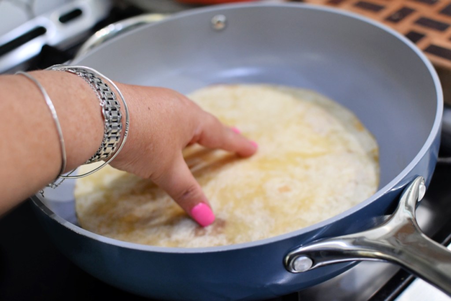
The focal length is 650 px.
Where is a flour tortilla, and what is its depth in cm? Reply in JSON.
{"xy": [248, 188], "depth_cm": 55.0}
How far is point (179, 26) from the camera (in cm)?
67.6
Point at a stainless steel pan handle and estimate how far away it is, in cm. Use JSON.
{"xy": [116, 31], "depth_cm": 67.6}
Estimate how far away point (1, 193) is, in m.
0.378
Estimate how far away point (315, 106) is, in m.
0.636
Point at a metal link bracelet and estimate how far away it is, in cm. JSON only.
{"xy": [107, 114], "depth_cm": 41.7}
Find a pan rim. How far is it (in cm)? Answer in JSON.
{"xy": [311, 227], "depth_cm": 40.0}
